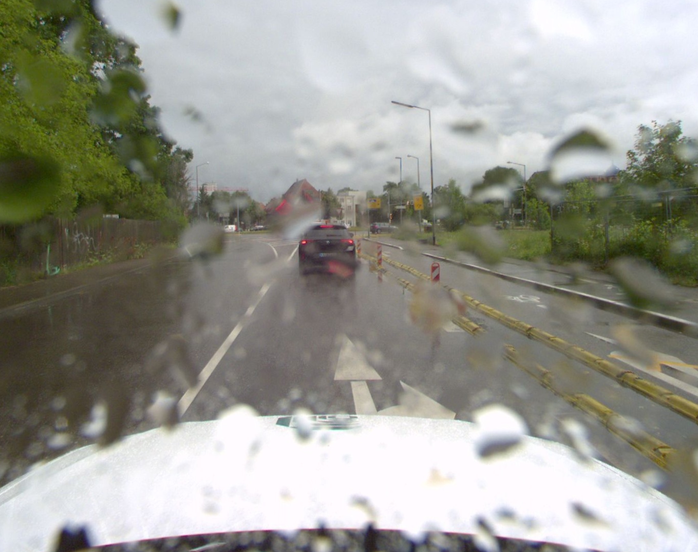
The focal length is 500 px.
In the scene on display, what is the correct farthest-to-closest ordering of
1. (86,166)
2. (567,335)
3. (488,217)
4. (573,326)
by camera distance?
(488,217) → (86,166) → (573,326) → (567,335)

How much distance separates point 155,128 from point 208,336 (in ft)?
149

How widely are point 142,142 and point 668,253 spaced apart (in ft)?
140

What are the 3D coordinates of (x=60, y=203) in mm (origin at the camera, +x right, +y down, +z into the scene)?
(-8179, -2000, 13315)

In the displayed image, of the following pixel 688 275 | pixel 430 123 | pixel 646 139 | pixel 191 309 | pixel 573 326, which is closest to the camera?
pixel 573 326

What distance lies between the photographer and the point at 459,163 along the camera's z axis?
32.0 meters

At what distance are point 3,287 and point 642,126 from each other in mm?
24474

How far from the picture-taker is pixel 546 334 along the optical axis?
21.9 ft

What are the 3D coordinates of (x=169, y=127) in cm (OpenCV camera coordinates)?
(-1885, -1525, 4939)

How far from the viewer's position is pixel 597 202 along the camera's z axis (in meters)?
16.4

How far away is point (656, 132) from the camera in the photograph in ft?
70.8

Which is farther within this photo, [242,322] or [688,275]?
[688,275]

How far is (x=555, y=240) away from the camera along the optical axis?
56.4 feet

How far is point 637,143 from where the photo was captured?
2183 cm

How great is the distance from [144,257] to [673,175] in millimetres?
23826

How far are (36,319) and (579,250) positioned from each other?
1720cm

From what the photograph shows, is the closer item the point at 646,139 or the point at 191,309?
the point at 191,309

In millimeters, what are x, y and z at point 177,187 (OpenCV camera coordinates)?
(-16737, -8432, 46466)

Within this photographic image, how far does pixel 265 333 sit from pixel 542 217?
5276 centimetres

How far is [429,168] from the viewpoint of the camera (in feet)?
105

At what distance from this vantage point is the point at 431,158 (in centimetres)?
3069

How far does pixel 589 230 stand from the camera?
53.8ft

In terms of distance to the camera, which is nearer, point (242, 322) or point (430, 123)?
point (242, 322)
